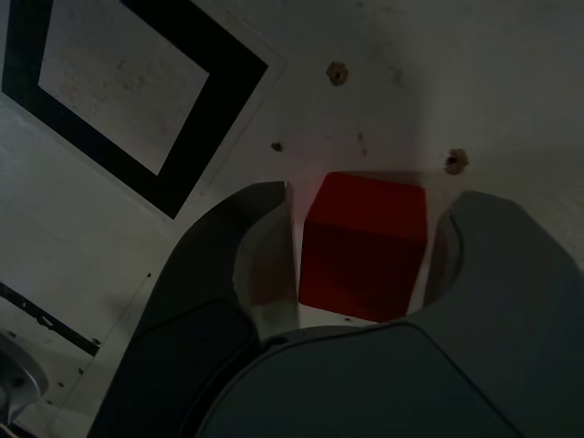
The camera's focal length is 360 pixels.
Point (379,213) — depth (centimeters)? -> ~12.1 centimeters
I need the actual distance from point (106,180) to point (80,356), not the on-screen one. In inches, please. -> ~7.8 inches
